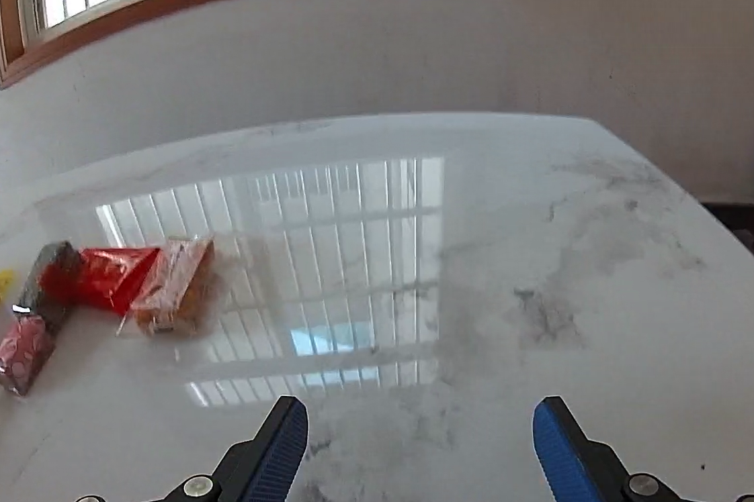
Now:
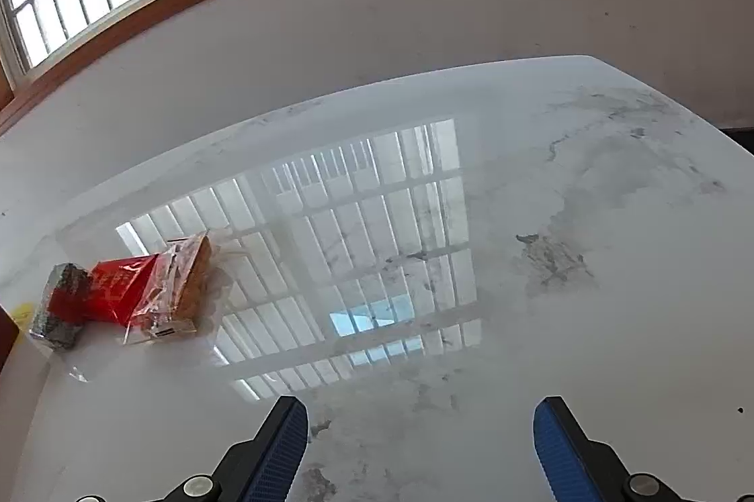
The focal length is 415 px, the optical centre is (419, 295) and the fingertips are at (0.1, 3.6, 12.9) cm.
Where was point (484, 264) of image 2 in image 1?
[482, 311]
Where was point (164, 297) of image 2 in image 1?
[166, 295]
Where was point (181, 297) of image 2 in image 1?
[183, 298]
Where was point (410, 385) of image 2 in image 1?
[409, 416]
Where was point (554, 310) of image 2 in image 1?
[544, 364]
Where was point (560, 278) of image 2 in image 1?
[551, 336]
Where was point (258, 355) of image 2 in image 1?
[253, 359]
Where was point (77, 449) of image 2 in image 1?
[58, 433]
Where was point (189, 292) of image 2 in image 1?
[192, 294]
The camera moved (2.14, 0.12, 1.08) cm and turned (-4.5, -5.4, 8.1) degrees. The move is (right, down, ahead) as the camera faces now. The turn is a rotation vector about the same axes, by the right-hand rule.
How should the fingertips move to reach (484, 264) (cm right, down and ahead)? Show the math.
Same point in image 1: (482, 311)
Lens distortion: small
Corrected for the turn = (482, 311) rotated by (4.5, 5.4, -8.1) degrees = (522, 266)
Parallax in x = 522 − 484 = 38 px
Pixels from centre = 522 − 419 = 103 px
Depth = (focal length × move right − pixels from centre × move ahead) / parallax = (415 × 2.14 − 103 × 1.08) / 38 = (888.1 − 111.24) / 38 = 776.86 / 38 = 20.4 cm
Right of the camera = (x − centre x) × depth / focal length = (484 − 419) × 20.4 / 415 = 3.2 cm
Down from the camera = (y − centre y) × depth / focal length = (264 − 295) × 20.4 / 415 = -1.5 cm
Offset = (right, down, depth) − fingertips = (3.2, -1.5, 20.4) − (0.1, 3.6, 12.9) = (3.1, -5.1, 7.5) cm
Between the fingers? no
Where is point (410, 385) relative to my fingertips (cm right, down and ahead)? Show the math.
Same point in image 1: (409, 416)
Lens distortion: small
Corrected for the turn = (409, 416) rotated by (4.5, 5.4, -8.1) degrees = (463, 379)
Parallax in x = 463 − 410 = 53 px
Pixels from centre = 463 − 419 = 44 px
Depth = (focal length × move right − pixels from centre × move ahead) / parallax = (415 × 2.14 − 44 × 1.08) / 53 = (888.1 − 47.52) / 53 = 840.58 / 53 = 15.9 cm
Right of the camera = (x − centre x) × depth / focal length = (410 − 419) × 15.9 / 415 = -0.3 cm
Down from the camera = (y − centre y) × depth / focal length = (385 − 295) × 15.9 / 415 = 3.4 cm
Offset = (right, down, depth) − fingertips = (-0.3, 3.4, 15.9) − (0.1, 3.6, 12.9) = (-0.4, -0.2, 3.0) cm
Between the fingers? no
